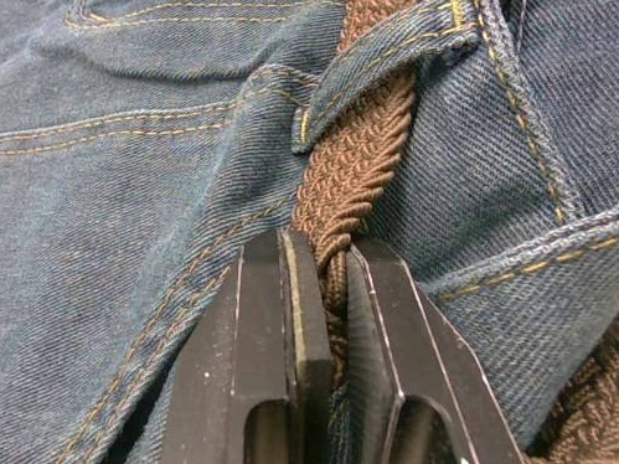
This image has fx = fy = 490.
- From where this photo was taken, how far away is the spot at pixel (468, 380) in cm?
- Approximately 6.5 centimeters.
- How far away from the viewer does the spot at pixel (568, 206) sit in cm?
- Approximately 8.0 centimeters.
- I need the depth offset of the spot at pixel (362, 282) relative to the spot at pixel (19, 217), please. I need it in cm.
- Approximately -5.9 centimeters.
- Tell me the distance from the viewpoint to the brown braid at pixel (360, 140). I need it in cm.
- Approximately 10.7 centimeters.
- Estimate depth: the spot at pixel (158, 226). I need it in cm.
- Approximately 12.4 centimeters.
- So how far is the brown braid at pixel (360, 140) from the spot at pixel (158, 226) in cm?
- Approximately 5.6 centimeters.
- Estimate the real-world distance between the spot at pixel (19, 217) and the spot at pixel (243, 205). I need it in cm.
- Approximately 8.2 centimeters.
